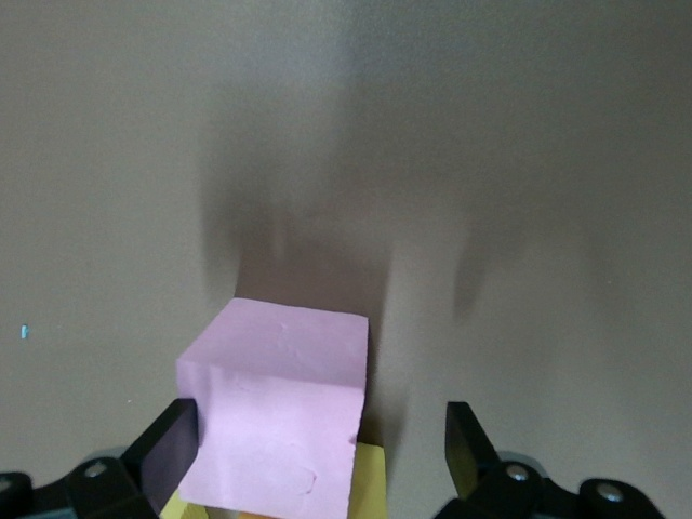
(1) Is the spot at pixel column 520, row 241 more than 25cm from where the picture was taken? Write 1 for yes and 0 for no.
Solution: 0
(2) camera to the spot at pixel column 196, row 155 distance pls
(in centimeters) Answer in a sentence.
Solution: The camera sees the spot at pixel column 196, row 155 at a depth of 17.8cm.
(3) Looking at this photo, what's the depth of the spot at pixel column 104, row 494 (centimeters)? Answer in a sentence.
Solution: The spot at pixel column 104, row 494 has a depth from the camera of 9.3cm.
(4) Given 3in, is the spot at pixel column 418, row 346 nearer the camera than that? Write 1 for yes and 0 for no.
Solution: 0
